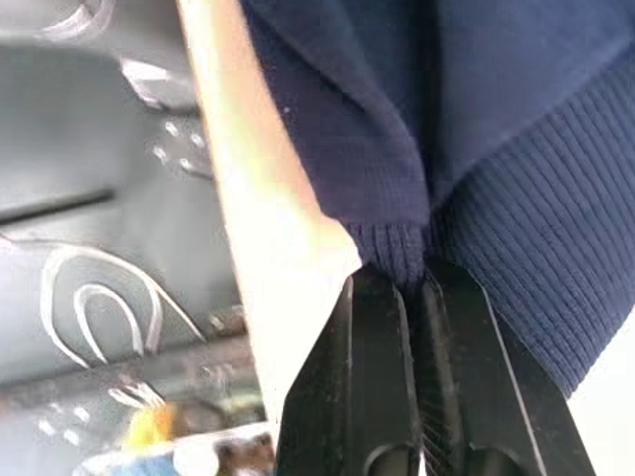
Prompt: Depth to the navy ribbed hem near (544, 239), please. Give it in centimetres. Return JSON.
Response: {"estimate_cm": 8.8}

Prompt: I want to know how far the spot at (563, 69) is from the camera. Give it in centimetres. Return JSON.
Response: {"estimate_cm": 8.2}

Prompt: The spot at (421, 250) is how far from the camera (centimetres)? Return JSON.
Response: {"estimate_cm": 8.1}

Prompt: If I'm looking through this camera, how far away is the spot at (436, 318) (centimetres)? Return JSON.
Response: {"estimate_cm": 7.2}

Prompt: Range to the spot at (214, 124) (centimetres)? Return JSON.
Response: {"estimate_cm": 11.9}

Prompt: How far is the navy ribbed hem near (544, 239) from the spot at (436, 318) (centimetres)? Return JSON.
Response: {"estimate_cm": 2.9}

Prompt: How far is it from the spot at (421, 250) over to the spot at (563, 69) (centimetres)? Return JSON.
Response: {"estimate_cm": 3.7}

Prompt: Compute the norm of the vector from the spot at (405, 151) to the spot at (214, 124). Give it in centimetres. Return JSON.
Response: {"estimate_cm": 5.2}

